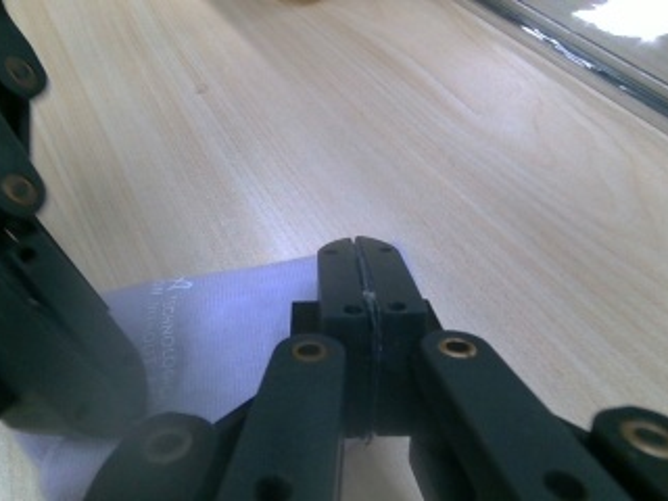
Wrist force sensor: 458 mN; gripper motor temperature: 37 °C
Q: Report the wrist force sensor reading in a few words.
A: 458 mN
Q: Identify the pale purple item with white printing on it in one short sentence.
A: It is a piece of cloth or fabric.
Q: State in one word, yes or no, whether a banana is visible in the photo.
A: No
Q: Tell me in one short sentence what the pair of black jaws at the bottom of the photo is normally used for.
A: They are used for gripping and picking things up.
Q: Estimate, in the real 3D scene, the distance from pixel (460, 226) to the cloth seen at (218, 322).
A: The distance is about 3.2 inches.
